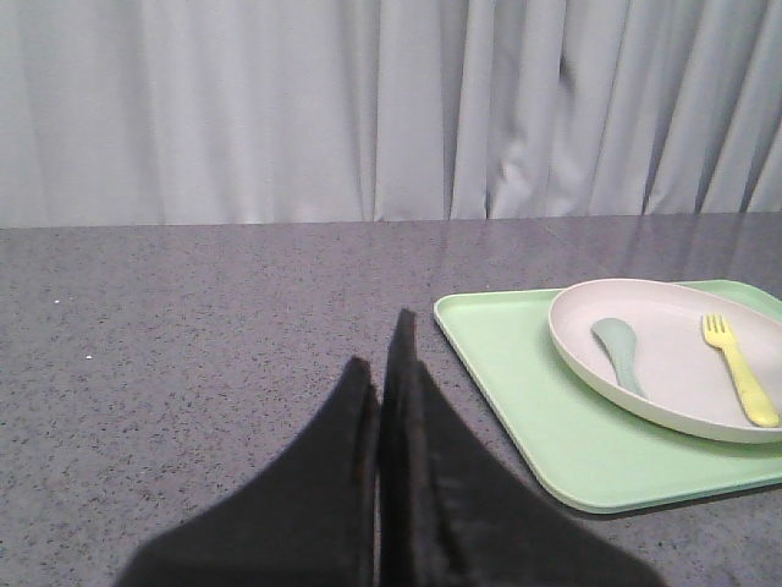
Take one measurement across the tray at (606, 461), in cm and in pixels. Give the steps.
Physical size ≈ 26.3 cm
Edge pixels: (434, 308), (705, 495)
Size in pixels = sqrt((705 - 434)^2 + (495 - 308)^2) = 329 px
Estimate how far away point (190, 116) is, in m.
0.687
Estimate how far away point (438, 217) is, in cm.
83.2
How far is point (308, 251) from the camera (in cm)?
69.3
